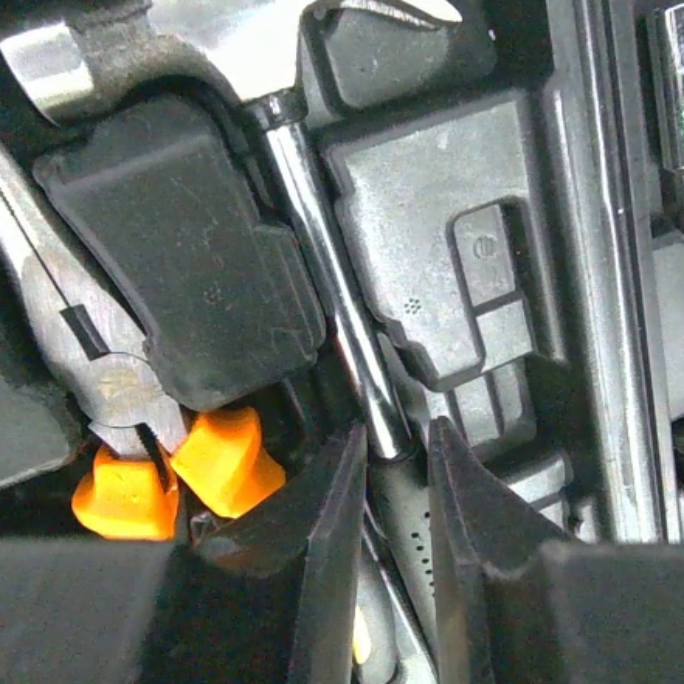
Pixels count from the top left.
If you read the photo like a line of Hebrew text, does the hammer located at (217, 28) come before or after the middle?
=> after
Scanning the photo from top to bottom, which of the pliers located at (90, 342) or the hammer located at (217, 28) would you reach first?
=> the hammer
Picture a shutter sliding down over the image from the top. Which gets covered first: the pliers located at (90, 342) or the hammer located at (217, 28)?
=> the hammer
Scanning the photo from its left edge to its right, does the centre come before or after the tool case located at (507, 205)?
=> before
Asked which side of the pliers located at (90, 342) the hammer located at (217, 28) is on, which answer would be a lie, right or left?
=> left
